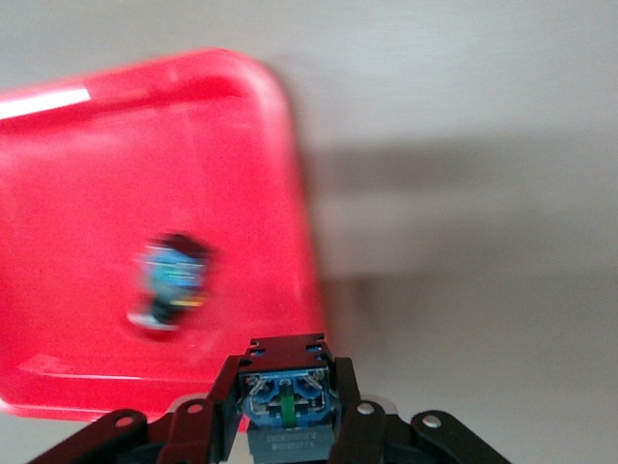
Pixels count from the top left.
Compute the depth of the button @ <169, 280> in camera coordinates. 27.3 centimeters
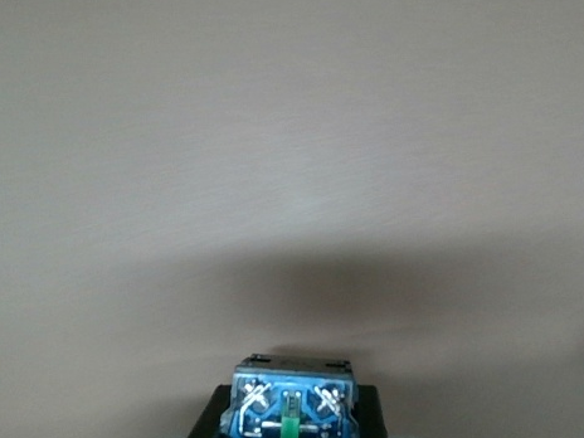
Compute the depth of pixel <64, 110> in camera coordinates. 17.8 centimeters
